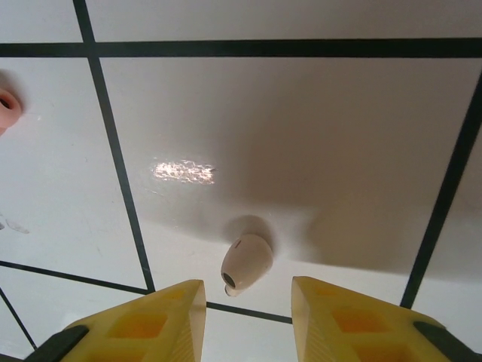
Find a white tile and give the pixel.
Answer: [316, 136]
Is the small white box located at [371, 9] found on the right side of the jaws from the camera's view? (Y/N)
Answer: I don't see any small white box in this image.
